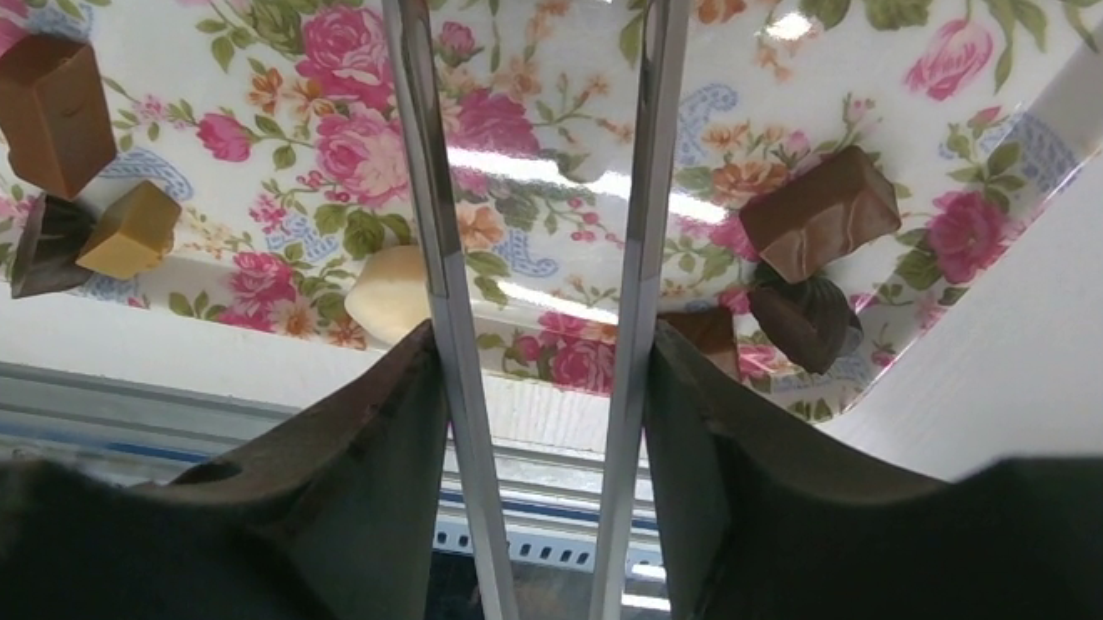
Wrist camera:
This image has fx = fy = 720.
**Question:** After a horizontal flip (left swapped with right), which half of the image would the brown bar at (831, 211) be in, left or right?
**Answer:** left

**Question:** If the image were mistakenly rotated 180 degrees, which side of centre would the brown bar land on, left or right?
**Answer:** left

